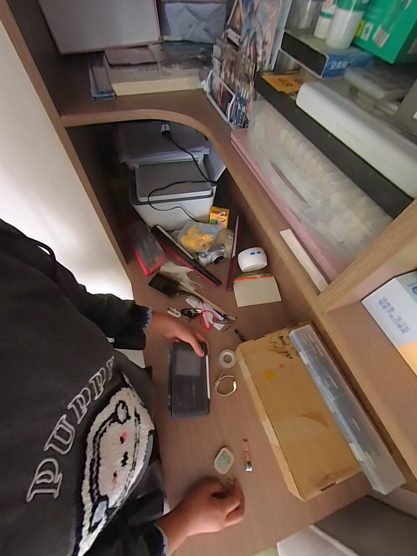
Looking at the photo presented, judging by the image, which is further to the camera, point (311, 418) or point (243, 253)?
point (243, 253)

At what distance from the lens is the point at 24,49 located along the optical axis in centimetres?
33.6

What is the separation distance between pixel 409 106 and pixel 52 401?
0.40 m

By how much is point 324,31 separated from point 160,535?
0.77 meters

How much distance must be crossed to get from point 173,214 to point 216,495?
2.483 ft

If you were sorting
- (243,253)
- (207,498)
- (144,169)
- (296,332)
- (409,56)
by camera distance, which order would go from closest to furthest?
(409,56)
(207,498)
(296,332)
(243,253)
(144,169)

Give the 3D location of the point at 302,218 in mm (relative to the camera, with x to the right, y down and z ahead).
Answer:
(107, -68, 256)

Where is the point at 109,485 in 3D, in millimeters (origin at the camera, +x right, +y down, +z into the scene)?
(-100, 209, 227)

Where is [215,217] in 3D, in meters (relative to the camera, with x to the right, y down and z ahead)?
(0.025, -0.221, 0.822)

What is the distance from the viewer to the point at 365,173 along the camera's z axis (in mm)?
209

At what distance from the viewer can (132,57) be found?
526mm

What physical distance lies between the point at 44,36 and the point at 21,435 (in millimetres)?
764

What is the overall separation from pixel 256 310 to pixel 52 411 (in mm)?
613

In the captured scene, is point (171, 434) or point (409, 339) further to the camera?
point (171, 434)

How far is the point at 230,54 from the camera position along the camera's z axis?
37.5cm

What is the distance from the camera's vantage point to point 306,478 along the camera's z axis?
17.92 inches

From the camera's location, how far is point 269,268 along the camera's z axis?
79.6 centimetres

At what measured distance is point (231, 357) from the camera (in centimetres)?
63.8

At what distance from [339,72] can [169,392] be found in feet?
2.08

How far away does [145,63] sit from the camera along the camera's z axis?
508 mm

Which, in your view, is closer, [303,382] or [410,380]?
[410,380]

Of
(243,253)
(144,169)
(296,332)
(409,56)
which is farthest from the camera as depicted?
(144,169)

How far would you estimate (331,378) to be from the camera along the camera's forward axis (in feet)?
1.75
